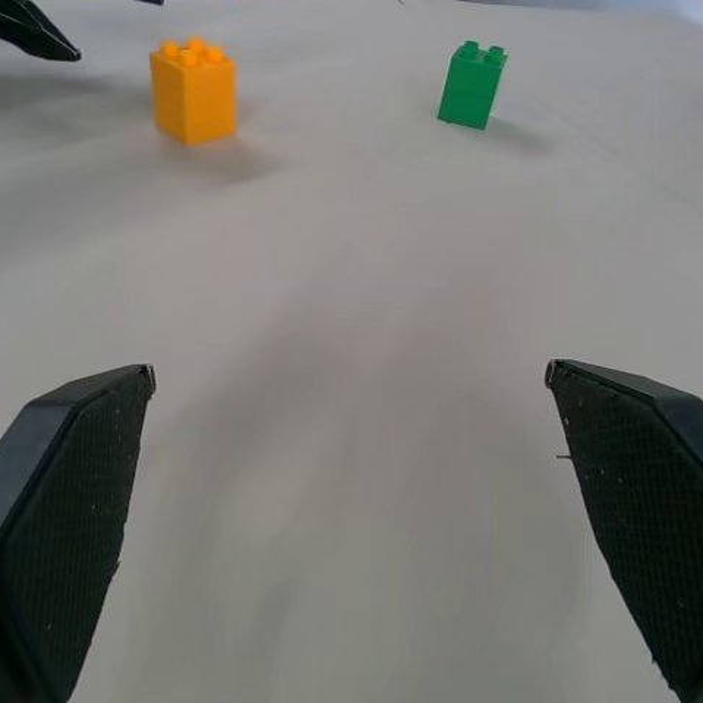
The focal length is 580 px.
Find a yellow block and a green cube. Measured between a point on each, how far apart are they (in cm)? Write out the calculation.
Yellow block: pixel (194, 73), depth ≈ 27.8 cm
Green cube: pixel (473, 76), depth ≈ 35.1 cm
Difference in the image plane ≈ 15.7 cm
Depth difference = 35.1 - 27.8 = 7.3 cm
Distance = √(difference in the image plane² + depth difference²) = √(15.7² + 7.3²) = 17.3 cm
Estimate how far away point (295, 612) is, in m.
0.132
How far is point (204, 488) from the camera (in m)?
0.152
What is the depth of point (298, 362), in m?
0.194
